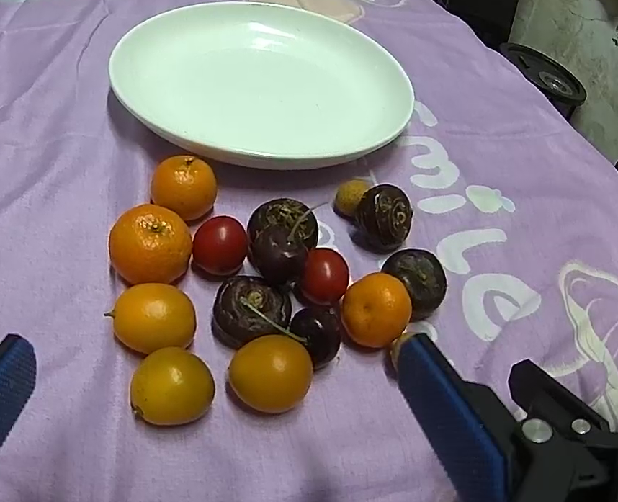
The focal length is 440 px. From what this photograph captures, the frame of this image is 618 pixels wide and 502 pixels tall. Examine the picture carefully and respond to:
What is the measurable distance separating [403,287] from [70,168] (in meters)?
0.23

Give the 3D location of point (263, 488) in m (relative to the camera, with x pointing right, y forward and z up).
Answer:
(-0.015, 0.177, -0.106)

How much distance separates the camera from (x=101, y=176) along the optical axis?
0.881 feet

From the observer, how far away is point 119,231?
213mm

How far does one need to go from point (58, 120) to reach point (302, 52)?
245 mm

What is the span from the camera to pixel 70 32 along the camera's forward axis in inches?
15.13

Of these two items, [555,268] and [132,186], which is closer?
[132,186]

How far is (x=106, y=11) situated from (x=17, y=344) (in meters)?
0.48

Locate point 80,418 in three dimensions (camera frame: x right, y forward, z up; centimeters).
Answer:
(-10.1, 17.4, -8.0)

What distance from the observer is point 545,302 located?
0.27 metres

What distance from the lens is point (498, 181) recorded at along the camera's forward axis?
0.35 m

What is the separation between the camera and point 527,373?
15.6 cm

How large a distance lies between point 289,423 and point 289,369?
33 millimetres

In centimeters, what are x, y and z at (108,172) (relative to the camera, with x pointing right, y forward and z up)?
(-13.4, 27.2, 5.2)

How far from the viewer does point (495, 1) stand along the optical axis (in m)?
1.40

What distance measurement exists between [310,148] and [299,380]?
18.9 cm

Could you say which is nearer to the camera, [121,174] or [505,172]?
[121,174]

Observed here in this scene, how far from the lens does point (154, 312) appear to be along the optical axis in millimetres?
193

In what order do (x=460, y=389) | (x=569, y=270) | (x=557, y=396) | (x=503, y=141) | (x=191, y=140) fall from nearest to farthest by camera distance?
(x=460, y=389)
(x=557, y=396)
(x=191, y=140)
(x=569, y=270)
(x=503, y=141)

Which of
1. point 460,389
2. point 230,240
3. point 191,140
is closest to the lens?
point 460,389

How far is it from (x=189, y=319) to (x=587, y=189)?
38.4cm

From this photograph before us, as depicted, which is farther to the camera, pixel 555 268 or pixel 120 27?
pixel 120 27

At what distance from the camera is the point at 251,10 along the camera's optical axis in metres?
0.41
